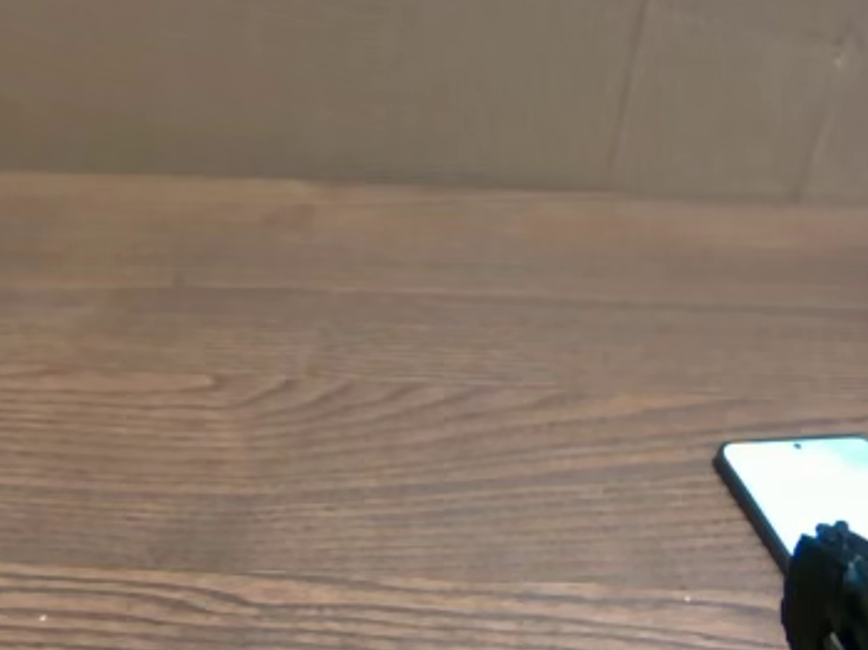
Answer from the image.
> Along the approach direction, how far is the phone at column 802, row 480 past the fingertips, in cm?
~19.7cm
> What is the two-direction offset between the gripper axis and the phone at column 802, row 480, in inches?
Right by 7.2in / down by 5.8in
